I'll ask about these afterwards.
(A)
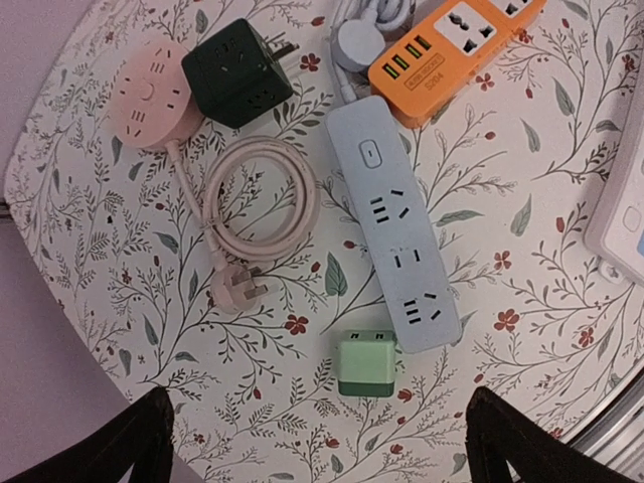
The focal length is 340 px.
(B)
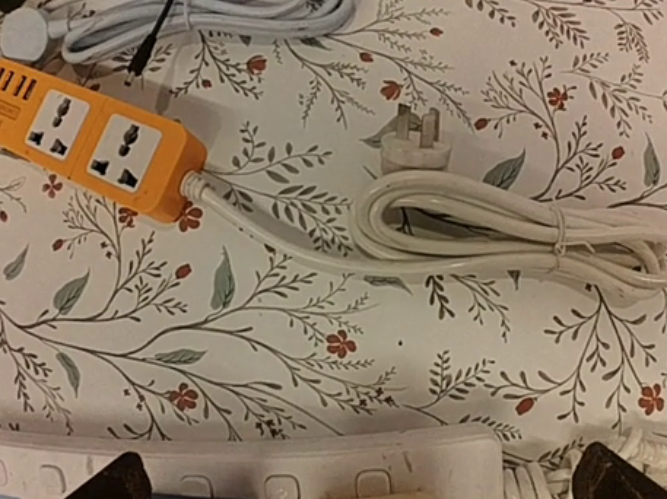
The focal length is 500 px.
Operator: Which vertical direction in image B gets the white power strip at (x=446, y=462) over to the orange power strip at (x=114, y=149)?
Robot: Up
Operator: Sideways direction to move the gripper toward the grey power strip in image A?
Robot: Right
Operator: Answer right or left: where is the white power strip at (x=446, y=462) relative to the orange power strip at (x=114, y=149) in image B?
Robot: Right
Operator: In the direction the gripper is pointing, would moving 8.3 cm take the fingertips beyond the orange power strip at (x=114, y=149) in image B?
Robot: No
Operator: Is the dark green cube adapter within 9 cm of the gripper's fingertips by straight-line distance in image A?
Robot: No
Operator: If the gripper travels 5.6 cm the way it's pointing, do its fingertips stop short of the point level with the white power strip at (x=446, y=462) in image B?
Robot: Yes
